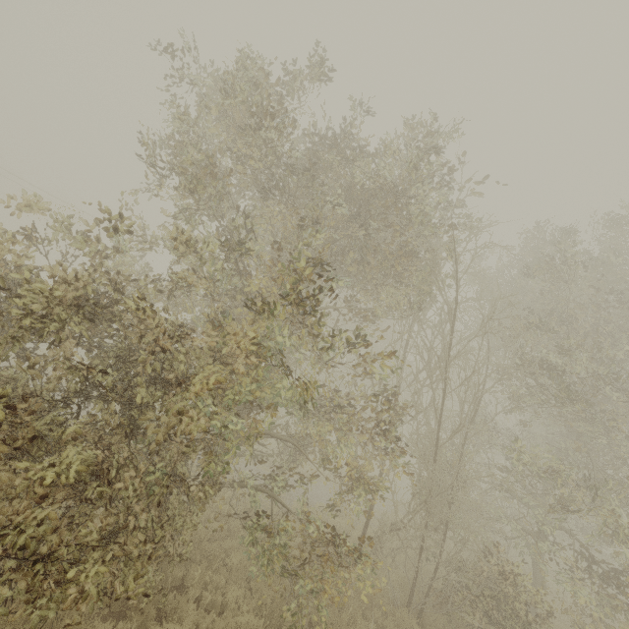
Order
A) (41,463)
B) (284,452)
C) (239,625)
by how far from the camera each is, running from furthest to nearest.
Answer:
(284,452)
(239,625)
(41,463)

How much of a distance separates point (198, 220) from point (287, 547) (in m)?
7.33

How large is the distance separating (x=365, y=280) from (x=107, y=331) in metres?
5.64

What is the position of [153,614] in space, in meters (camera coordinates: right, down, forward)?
(-2.98, 5.57, 5.83)

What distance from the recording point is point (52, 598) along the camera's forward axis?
12.3 feet

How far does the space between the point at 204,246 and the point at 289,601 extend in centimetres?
889

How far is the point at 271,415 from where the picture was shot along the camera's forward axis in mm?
4883

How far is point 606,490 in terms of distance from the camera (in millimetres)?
10891

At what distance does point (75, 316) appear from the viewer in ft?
13.1

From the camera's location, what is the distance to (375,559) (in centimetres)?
727

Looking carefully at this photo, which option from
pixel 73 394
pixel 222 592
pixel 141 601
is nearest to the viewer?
pixel 73 394

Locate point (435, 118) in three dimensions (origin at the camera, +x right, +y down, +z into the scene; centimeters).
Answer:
(283, -457, 733)

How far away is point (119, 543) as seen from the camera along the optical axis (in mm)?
4227

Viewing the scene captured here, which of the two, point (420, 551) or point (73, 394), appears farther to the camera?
point (420, 551)

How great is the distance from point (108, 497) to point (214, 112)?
7113 mm

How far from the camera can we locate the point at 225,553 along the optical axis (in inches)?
331

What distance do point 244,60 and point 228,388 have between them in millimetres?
6665

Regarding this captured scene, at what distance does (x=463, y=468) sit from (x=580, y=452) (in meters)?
4.31

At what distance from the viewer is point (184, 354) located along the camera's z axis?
4703 millimetres

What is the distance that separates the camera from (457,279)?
7176 millimetres

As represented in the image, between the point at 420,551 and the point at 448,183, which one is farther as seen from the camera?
the point at 420,551

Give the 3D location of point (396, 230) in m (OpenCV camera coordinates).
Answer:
(1.93, -1.97, 7.38)

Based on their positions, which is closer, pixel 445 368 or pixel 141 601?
pixel 141 601
